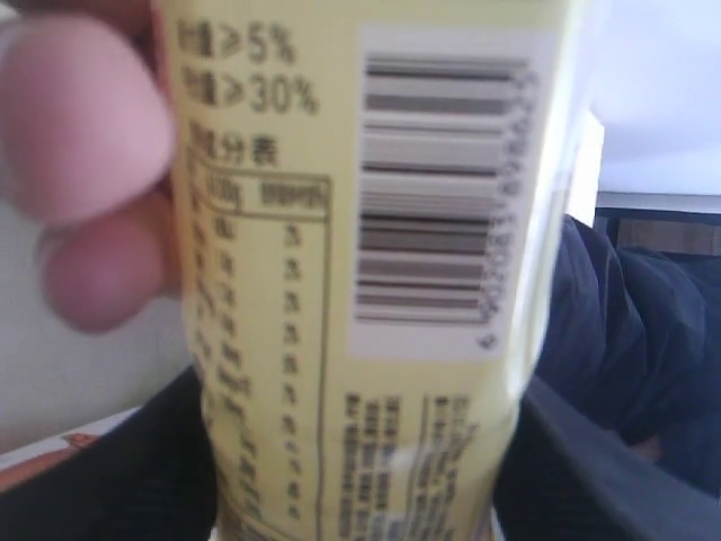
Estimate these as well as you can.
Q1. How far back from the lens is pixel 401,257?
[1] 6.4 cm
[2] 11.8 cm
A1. 1

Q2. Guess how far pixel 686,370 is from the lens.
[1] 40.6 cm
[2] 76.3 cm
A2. 1

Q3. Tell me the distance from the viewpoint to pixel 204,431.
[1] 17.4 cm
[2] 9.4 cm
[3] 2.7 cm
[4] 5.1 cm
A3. 2

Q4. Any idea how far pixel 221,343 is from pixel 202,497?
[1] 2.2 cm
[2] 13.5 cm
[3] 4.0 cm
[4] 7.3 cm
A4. 3

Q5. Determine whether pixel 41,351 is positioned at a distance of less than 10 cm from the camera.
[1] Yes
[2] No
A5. 2

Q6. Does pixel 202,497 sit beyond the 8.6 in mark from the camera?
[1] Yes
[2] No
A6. 2

